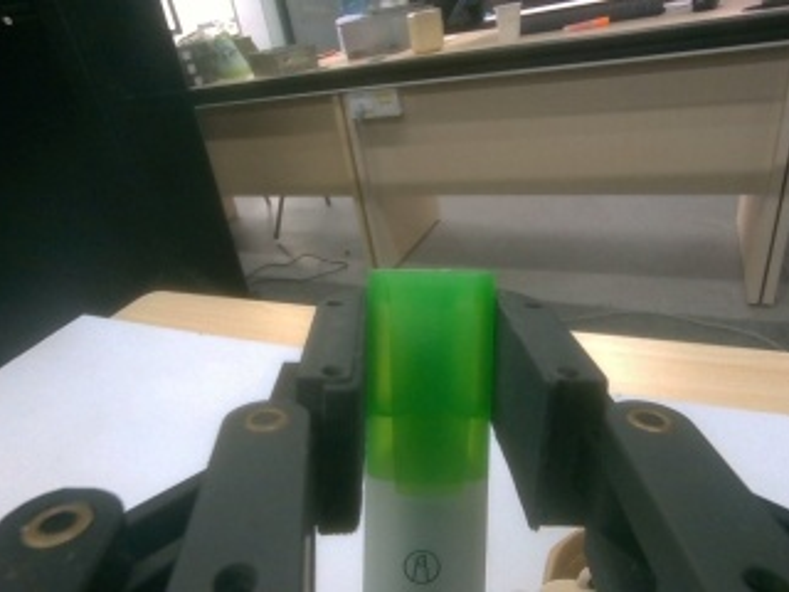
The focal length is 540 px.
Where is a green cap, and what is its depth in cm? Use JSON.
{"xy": [430, 307], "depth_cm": 9.2}
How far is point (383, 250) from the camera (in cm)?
189.1
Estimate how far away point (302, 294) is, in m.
1.941
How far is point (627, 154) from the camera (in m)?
1.388
